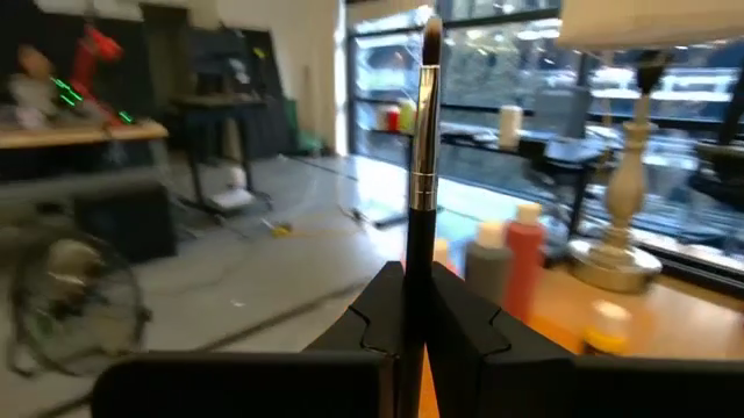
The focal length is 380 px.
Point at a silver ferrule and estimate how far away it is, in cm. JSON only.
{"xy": [424, 152], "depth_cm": 8.8}
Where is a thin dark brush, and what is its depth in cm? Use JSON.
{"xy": [433, 30], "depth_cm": 9.1}
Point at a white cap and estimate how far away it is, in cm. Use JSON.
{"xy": [489, 239], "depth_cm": 38.7}
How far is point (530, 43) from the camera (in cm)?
335.9
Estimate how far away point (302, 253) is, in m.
2.558
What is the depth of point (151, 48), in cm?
287.3
